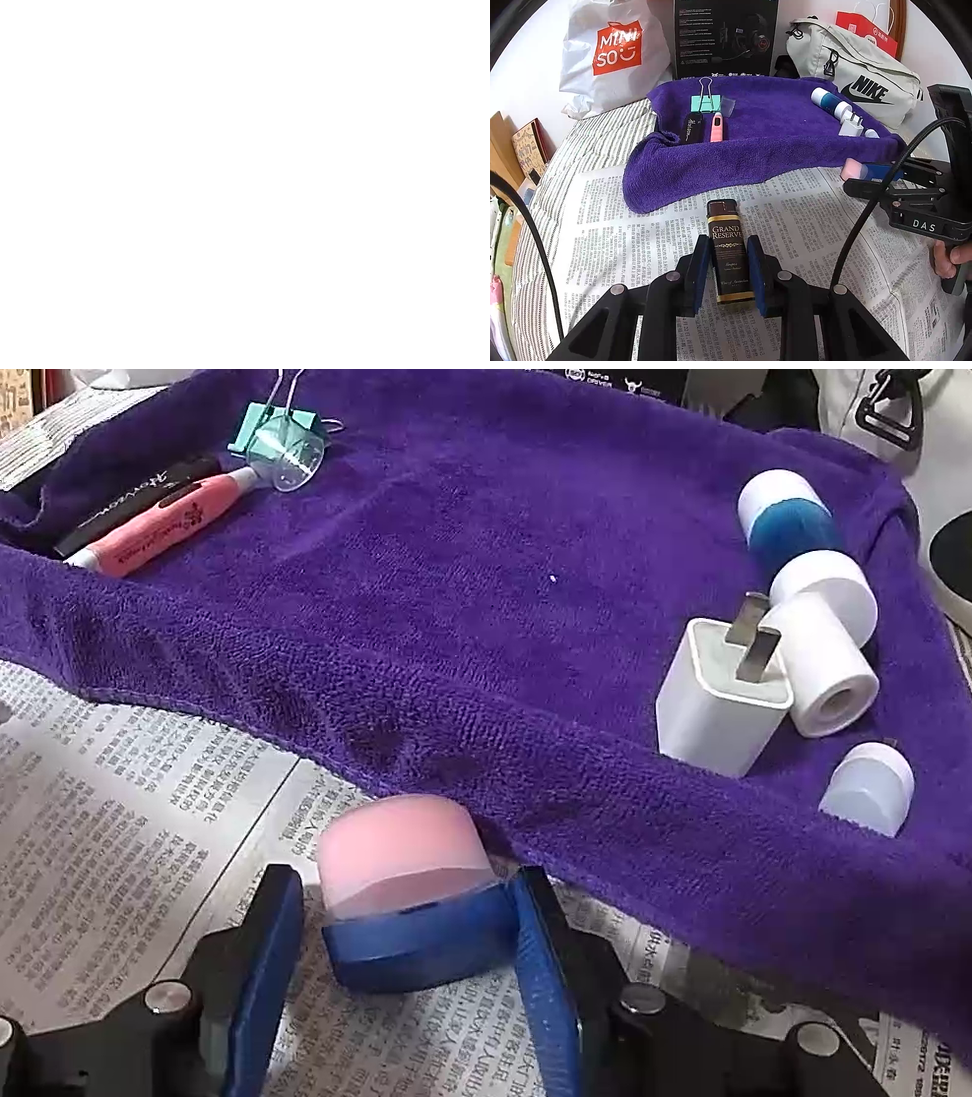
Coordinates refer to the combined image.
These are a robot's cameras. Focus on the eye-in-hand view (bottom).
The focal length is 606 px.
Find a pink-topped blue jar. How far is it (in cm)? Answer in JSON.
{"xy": [402, 898], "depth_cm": 10.9}
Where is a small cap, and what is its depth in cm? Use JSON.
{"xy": [866, 791], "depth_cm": 11.4}
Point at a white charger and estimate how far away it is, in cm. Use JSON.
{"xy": [723, 692], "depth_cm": 12.1}
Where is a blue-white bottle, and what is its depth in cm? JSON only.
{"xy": [786, 524], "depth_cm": 16.6}
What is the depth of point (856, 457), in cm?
19.2
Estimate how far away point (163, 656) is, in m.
0.141
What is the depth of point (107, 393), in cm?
36.1
